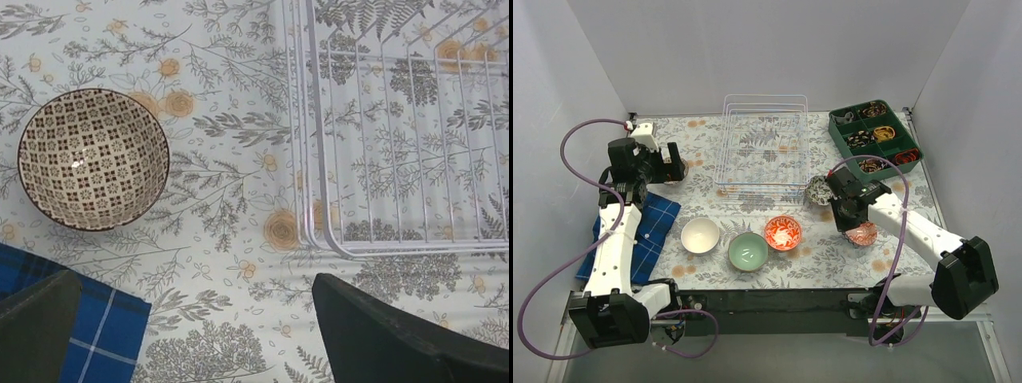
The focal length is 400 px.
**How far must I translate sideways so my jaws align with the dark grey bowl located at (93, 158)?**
9.6 cm left

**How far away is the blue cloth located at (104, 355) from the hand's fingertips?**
20.4 cm

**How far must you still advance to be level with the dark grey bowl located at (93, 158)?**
20.3 cm

